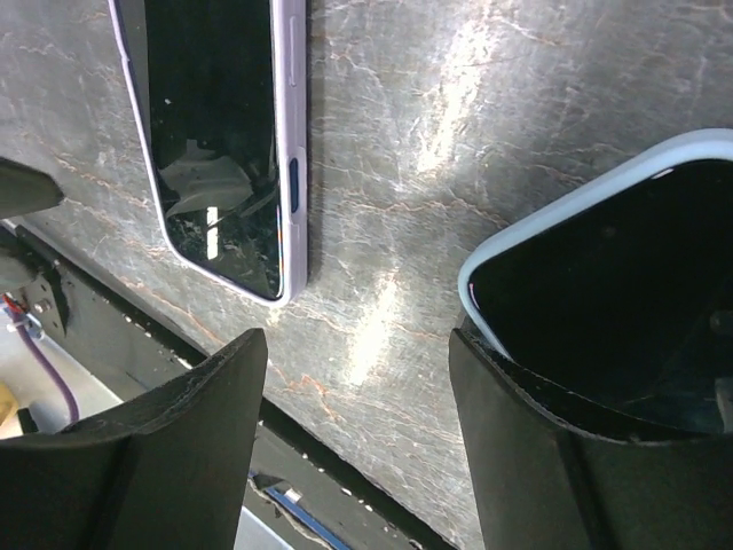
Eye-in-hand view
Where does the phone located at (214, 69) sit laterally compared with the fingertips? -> 0.044 m left.
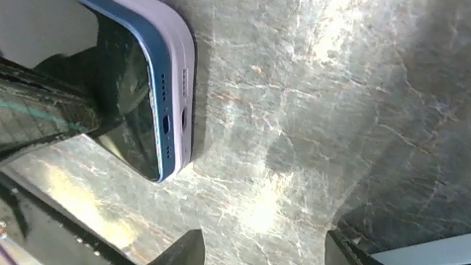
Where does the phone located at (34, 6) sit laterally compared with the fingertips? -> 0.085 m left.
